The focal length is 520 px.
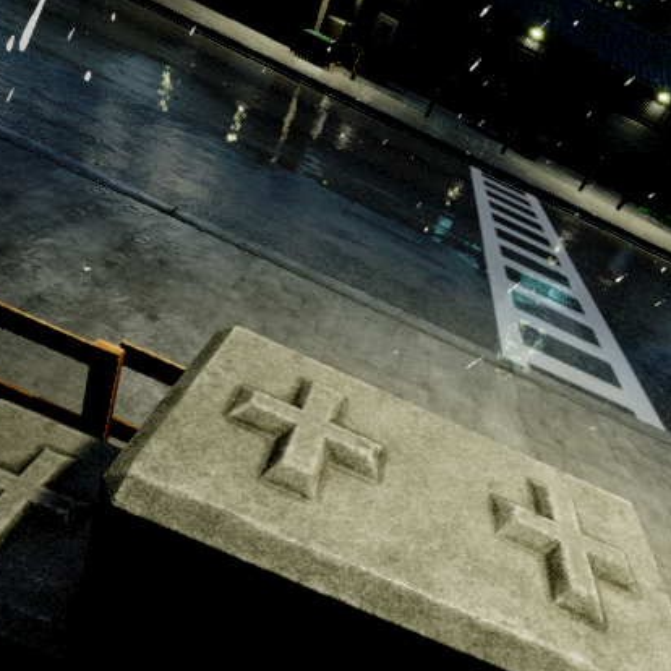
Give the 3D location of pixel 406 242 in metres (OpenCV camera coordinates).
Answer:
(1.39, -1.81, 10.31)

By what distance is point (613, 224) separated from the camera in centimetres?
2062

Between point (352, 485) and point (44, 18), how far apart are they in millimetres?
15789

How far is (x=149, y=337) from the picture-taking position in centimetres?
472

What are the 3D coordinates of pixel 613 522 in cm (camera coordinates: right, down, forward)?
(112, 76, 205)

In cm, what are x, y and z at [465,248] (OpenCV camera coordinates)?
(287, -188, 1150)

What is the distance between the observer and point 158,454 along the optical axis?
58.4 inches

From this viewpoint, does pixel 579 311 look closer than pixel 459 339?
No

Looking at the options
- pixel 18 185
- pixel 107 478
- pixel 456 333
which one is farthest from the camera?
pixel 456 333

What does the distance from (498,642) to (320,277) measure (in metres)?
5.79

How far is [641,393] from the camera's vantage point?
28.9 ft

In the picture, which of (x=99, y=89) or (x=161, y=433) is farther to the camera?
(x=99, y=89)

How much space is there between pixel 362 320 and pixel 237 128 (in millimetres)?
7542

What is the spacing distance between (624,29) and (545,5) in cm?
584

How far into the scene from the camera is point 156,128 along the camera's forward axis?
32.7 ft

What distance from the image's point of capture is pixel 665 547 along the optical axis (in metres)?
5.15

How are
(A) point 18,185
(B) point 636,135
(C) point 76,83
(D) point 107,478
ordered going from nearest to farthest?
(D) point 107,478, (A) point 18,185, (C) point 76,83, (B) point 636,135

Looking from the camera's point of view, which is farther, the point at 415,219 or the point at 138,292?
the point at 415,219

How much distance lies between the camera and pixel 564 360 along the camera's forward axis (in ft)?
28.4

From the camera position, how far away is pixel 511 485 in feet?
6.52

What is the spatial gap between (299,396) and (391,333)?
4714 mm

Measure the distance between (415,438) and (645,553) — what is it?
1.00m

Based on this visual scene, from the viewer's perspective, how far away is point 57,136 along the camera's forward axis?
8007 millimetres
